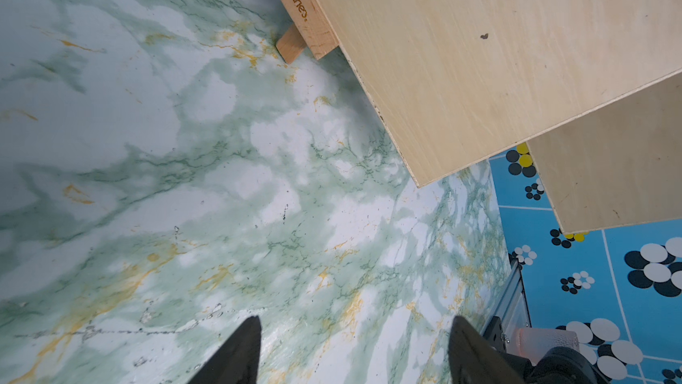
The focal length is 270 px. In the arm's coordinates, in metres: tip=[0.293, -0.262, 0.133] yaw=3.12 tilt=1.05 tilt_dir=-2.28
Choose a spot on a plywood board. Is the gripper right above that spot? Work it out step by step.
Plywood board: pixel (633, 165)
Going straight down, the gripper lands at: (213, 298)
Offset right in the picture ≈ 0.345 m
Offset up in the picture ≈ 0.112 m
Picture right, in the arm's axes = (cos(yaw), sin(yaw)) = (cos(3.12), sin(3.12)) = (-1.000, 0.022)
Picture up, in the arm's axes = (-sin(yaw), cos(yaw)) = (-0.022, -1.000)
Move = offset right × picture right + offset up × picture up = 0.345 × (-1.000, 0.022) + 0.112 × (-0.022, -1.000) = (-0.347, -0.104) m
Goal = tip + move = (0.293, -0.262) + (-0.347, -0.104) = (-0.054, -0.366) m
Length of the move = √((-0.347)² + (-0.104)²) = 0.362 m
Lined up (within 0.02 m)? 0.362 ≥ 0.02, so no
